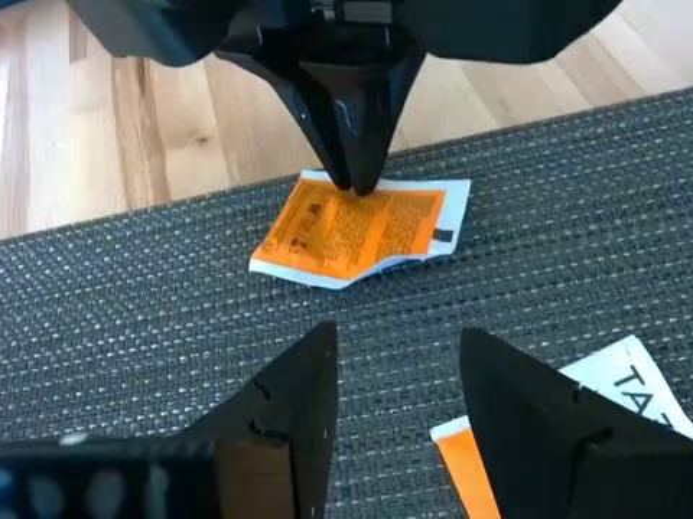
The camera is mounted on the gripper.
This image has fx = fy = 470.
Question: Could you tell me how far apart the point at (78, 33) and the point at (368, 488) really are? Answer in cm.
Answer: Straight line: 34.9 cm.

Question: Could you tell me how far apart the point at (211, 114) and the point at (459, 410) really are? Answer in cm.
Answer: Straight line: 20.5 cm.

Question: Could you tell me how far apart the point at (126, 325) and the point at (110, 265) really are? Answer in cm.
Answer: Straight line: 3.5 cm.

Question: What's the depth to the point at (459, 410)? Answer in cm.
Answer: Approximately 16.7 cm.

Question: Depth estimate for the point at (153, 126), please. Answer in cm.
Answer: Estimated at 27.1 cm.

Question: does the point at (211, 114) sit further than 40 cm away from the lens
Answer yes or no.
Answer: no

Question: I need to know if the point at (78, 33) is closer than 60 cm to the camera. Answer yes or no.
Answer: yes

Question: Camera distance of the point at (110, 265)? Answer in cm.
Answer: The point at (110, 265) sits about 22.9 cm away.

